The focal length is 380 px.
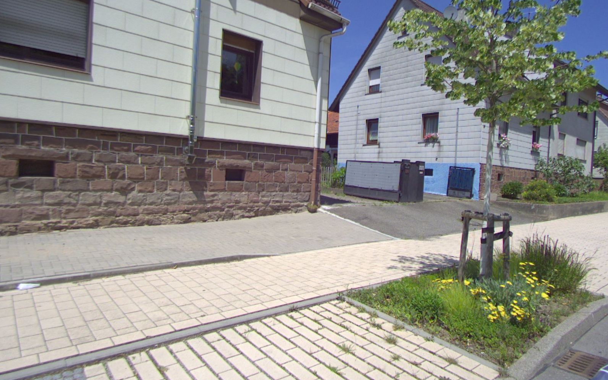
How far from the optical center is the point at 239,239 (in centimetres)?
701

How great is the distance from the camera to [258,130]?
9.01m

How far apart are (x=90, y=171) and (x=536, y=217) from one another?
1467 cm

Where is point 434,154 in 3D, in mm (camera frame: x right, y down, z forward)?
(6240, -1631, 17998)

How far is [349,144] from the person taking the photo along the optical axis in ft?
73.6

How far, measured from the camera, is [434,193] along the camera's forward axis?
17645 mm

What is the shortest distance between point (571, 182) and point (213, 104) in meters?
19.8

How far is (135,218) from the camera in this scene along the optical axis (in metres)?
7.39

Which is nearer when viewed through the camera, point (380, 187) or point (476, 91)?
point (476, 91)

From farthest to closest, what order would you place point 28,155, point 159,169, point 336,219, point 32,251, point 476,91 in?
1. point 336,219
2. point 159,169
3. point 28,155
4. point 32,251
5. point 476,91

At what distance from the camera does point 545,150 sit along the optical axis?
68.2 ft

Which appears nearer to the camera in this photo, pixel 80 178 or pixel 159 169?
pixel 80 178

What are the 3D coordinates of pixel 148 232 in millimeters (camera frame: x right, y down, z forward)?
(-2807, 734, 6900)

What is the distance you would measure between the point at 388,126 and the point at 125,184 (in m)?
15.5

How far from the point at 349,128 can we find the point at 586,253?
15695mm

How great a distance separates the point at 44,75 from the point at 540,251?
9777 mm

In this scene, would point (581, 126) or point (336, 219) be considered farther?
point (581, 126)

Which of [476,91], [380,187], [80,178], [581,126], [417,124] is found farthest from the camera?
[581,126]

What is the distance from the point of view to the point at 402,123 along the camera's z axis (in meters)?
19.5

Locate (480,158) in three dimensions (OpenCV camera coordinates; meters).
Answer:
(7.64, -1.31, 16.31)

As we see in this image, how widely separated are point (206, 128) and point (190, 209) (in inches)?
67.5

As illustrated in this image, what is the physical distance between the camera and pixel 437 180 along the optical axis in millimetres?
17952

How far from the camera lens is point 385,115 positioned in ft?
66.6
